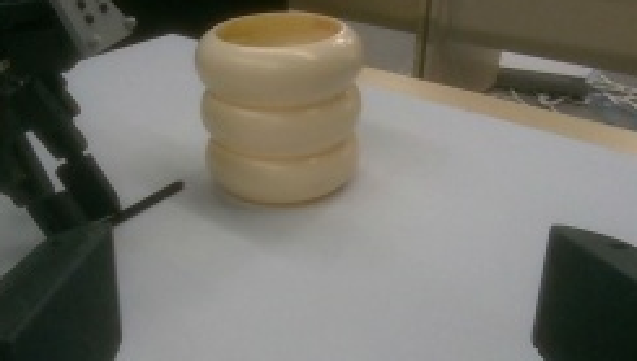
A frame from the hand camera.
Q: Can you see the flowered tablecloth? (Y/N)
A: N
